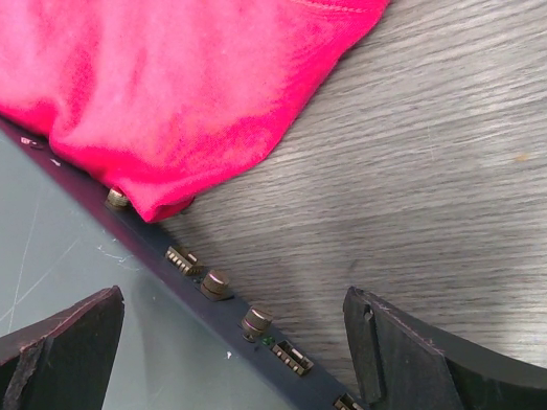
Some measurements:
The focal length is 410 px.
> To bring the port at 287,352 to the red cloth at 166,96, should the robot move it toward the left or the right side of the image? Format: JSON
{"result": "left"}
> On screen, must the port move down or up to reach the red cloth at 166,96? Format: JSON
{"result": "up"}
